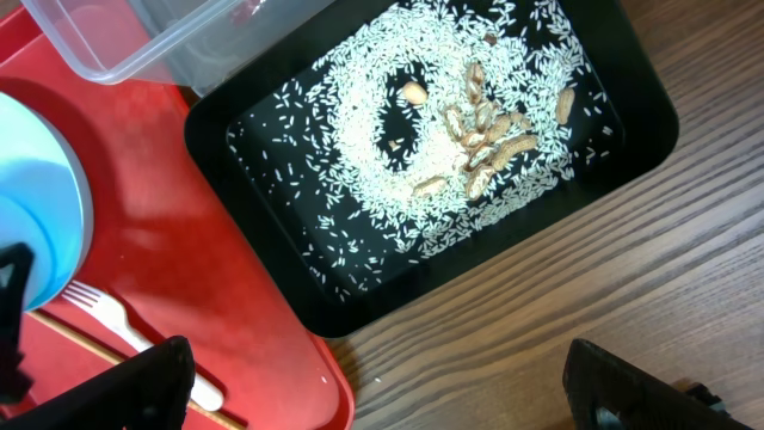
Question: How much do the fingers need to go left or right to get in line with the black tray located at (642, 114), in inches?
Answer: right: 6.6 in

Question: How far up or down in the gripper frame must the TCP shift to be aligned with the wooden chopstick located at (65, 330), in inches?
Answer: down: 6.4 in

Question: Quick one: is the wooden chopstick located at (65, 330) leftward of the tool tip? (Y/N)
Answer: Y

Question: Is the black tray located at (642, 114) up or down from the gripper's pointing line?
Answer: up

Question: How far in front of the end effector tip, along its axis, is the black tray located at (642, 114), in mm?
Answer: 178 mm

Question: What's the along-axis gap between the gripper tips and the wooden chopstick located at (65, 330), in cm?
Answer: 19.0 cm

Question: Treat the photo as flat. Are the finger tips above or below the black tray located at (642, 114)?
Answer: below

